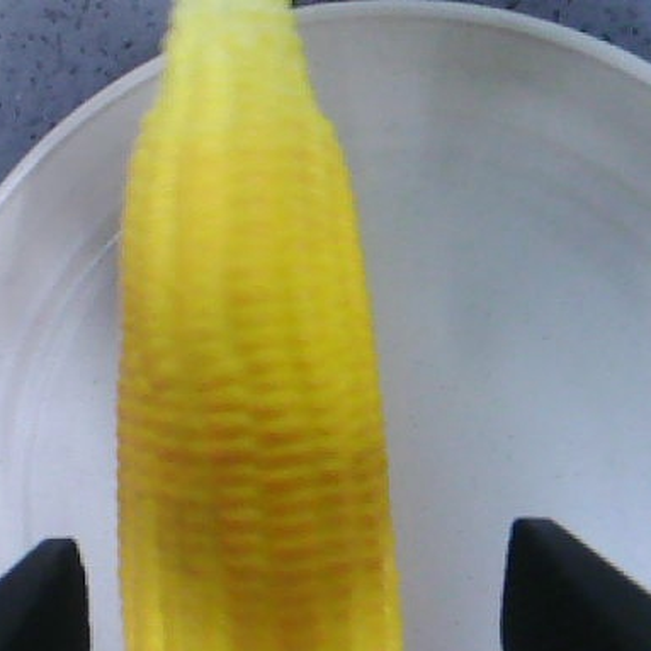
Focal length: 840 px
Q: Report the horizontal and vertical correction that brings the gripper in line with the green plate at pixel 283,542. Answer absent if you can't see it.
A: absent
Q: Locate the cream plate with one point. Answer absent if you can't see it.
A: 583,306
